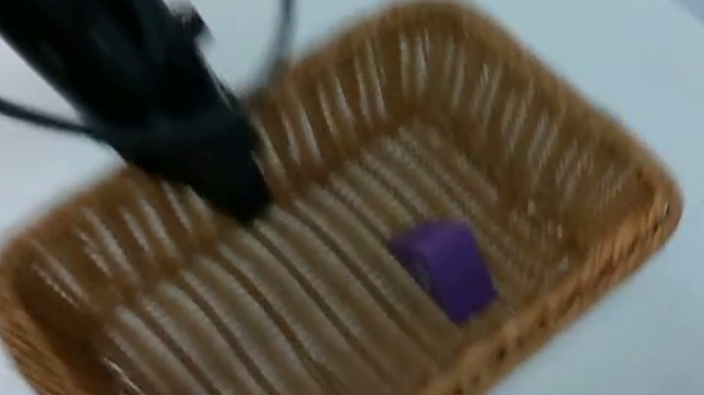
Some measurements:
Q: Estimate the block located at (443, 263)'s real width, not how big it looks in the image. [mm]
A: Roughly 46 millimeters
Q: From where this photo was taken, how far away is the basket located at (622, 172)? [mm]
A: Roughly 519 millimeters
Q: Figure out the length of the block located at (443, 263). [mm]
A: Roughly 69 millimeters
